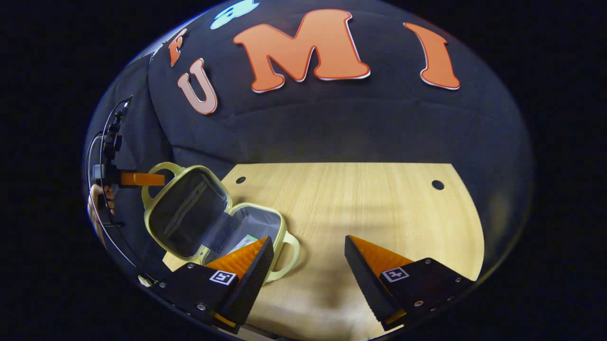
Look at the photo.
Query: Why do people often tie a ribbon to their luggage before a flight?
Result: It makes their bag easier to spot among similar ones at baggage claim.
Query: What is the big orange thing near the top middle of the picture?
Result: It is a letter M on the dark backdrop.
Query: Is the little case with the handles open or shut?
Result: It's open.
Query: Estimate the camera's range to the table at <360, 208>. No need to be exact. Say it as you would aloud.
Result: Forty-two centimetres.
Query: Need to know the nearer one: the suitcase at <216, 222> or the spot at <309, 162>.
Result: The suitcase at <216, 222>.
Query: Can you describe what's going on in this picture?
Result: A fisheye view shows a gripper with black and orange fingers over a light wooden table. A small yellowish case with a dark grey inside sits on the left of the table. Behind it is a dark backdrop decorated with colourful letters.
